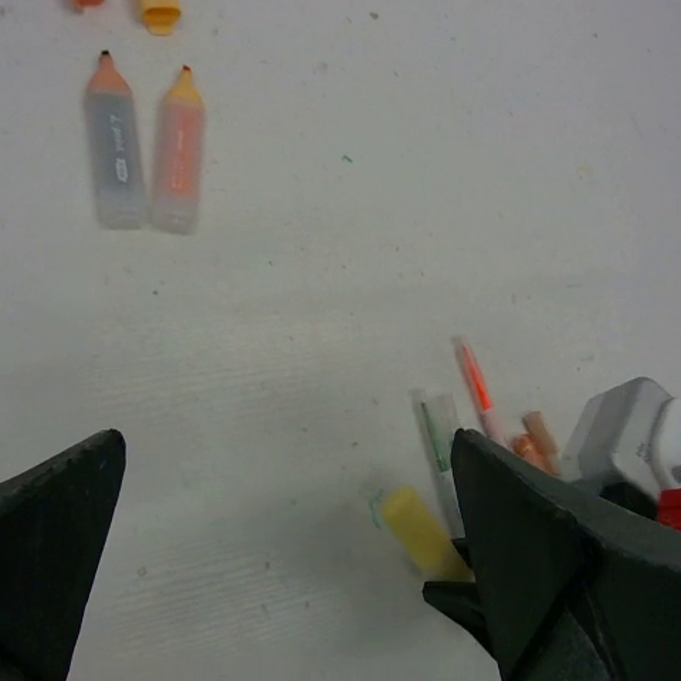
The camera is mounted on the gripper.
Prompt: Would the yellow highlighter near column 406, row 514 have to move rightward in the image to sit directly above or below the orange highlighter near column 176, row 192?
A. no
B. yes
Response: A

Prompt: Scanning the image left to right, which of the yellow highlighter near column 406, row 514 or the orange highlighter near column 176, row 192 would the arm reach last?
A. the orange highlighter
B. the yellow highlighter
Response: B

